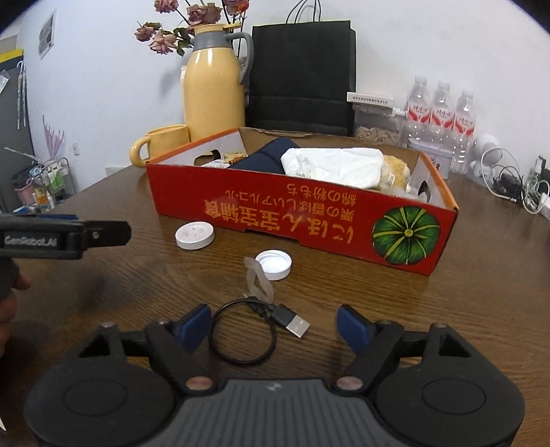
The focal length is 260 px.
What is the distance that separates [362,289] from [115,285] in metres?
0.215

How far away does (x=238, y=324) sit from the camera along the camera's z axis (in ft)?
0.560

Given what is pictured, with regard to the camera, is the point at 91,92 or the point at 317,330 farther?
the point at 91,92

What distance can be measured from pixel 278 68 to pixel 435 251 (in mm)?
544

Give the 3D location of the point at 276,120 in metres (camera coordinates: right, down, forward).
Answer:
(0.002, -0.309, 0.567)

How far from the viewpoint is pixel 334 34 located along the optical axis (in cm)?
39.5

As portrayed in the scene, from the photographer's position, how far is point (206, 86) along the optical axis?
436 millimetres

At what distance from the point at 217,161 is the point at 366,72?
477 mm

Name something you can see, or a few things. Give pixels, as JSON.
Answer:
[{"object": "coiled black USB cable", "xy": [254, 327]}]

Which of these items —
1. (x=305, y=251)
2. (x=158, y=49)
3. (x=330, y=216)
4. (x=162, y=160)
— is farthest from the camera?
(x=158, y=49)

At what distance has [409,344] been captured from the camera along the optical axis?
0.082 metres

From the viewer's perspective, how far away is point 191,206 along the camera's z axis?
0.883 feet

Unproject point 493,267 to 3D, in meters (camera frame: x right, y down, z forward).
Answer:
(0.250, 0.023, 0.214)

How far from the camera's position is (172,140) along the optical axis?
45.5 centimetres

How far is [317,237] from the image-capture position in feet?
0.753

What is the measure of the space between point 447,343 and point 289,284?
138 mm

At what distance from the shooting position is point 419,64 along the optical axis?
1.412 ft

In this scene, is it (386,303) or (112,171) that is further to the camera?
(112,171)
